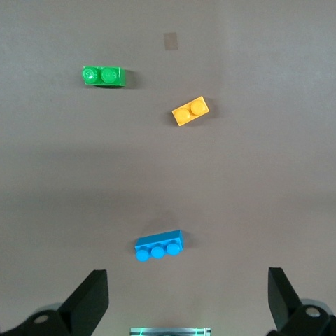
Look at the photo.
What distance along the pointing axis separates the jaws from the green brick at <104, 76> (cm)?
31.3
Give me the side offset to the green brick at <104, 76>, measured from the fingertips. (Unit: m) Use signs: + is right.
-0.164
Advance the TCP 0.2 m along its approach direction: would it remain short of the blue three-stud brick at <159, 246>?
yes
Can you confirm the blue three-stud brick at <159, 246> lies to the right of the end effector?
no
